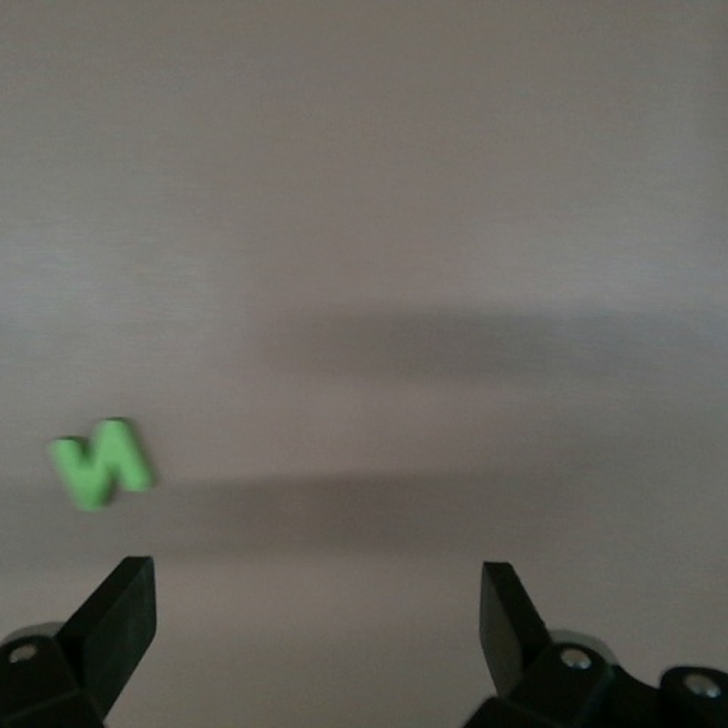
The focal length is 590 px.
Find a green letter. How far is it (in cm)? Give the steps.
Position in the image: (105, 461)
Endpoints: (64, 480), (141, 449)
Span in pixels = √((141 - 64)² + (480 - 449)²) = 83 px
Actual span ≈ 3.3 cm
Depth = focal length × actual span / span in pixels = 590 × 3.3 / 83 = 23.5 cm
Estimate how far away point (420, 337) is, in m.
0.258
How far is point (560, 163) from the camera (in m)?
0.258
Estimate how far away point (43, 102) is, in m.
0.232
